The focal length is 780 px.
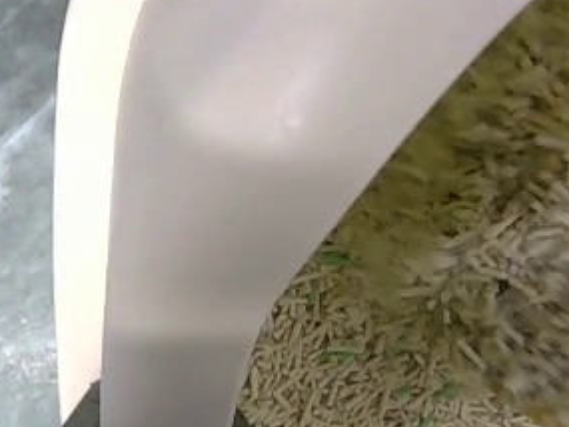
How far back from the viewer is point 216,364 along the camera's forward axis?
3.74 inches

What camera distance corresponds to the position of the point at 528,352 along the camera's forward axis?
0.24 m

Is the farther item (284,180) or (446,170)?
(446,170)

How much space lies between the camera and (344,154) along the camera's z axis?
83mm

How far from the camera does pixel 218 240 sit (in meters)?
0.09

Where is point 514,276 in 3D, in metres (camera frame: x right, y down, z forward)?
(0.068, 0.019, 0.239)

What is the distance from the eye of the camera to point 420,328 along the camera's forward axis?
0.774ft

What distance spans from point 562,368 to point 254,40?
193 mm

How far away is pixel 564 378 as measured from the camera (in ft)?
0.81

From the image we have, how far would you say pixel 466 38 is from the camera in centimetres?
7.8

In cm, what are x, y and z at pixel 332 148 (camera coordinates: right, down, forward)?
(0.5, -0.7, 8.3)

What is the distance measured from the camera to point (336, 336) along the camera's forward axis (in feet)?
0.74

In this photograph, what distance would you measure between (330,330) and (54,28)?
130mm

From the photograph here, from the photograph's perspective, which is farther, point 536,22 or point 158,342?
point 536,22

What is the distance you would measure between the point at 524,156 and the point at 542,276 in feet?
0.12

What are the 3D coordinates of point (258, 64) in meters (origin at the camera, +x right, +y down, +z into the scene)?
(-0.003, -0.016, 0.086)

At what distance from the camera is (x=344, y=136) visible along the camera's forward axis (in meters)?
0.08

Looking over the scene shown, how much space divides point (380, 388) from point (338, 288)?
0.116ft
